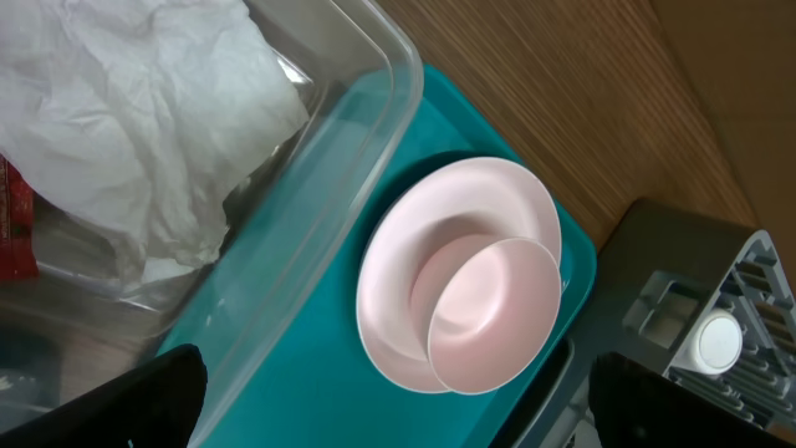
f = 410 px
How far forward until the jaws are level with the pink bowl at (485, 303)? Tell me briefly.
About 0.206 meters.

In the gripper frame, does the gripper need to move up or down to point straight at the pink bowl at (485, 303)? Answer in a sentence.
It's down in the gripper's frame.

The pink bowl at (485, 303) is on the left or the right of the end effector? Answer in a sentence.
Pretty sure it's right.

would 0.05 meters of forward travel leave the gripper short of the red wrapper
Yes

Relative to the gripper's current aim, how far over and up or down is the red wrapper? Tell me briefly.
Just 0.153 meters left and 0.001 meters up.

